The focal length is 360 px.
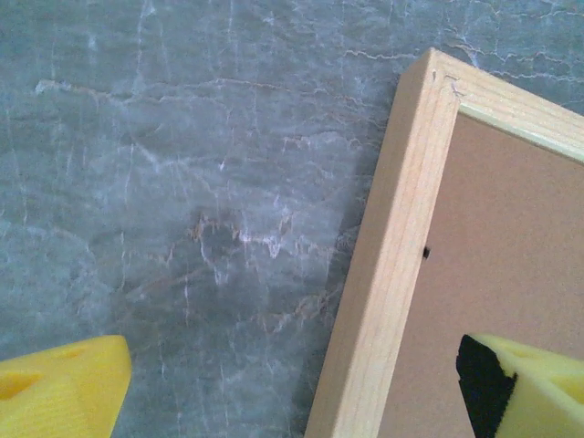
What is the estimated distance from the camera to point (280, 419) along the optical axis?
5.95 inches

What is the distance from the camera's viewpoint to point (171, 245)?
144mm

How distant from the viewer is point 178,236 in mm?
144

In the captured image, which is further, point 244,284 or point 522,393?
point 244,284

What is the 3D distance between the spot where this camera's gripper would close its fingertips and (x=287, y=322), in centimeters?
6.0

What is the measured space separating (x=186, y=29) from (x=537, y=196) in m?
0.181

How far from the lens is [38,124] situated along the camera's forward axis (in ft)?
0.441

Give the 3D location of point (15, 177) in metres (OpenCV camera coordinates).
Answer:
(-0.101, -0.016, 0.132)

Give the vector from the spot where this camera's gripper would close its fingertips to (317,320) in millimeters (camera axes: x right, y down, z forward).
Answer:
(12, 9, 62)

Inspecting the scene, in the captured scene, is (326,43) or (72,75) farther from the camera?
(326,43)

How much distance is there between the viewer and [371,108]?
165 mm

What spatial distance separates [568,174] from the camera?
17.9 centimetres

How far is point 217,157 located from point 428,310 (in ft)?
0.381

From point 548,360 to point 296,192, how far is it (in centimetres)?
10.5

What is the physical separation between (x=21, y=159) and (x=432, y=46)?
18.4 cm

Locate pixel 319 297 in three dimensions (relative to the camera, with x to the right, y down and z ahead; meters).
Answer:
(0.014, 0.034, 0.157)

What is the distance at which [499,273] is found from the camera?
0.566 ft

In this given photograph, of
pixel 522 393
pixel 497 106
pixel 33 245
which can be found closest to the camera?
pixel 522 393

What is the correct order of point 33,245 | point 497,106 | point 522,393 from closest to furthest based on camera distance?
point 522,393, point 33,245, point 497,106

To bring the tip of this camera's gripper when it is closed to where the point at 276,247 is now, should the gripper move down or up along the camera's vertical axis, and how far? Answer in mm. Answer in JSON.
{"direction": "up", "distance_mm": 23}

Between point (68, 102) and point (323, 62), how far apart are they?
0.348 feet

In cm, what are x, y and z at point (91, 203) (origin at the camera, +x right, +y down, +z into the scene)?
(-7.6, -0.7, 13.8)

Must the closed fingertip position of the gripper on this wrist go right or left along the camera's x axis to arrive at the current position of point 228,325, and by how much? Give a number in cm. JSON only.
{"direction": "left", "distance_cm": 2.5}

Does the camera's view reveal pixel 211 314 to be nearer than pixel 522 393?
No

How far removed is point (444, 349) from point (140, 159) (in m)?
0.158

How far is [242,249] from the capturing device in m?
0.150

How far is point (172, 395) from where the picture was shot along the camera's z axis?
14.2 centimetres
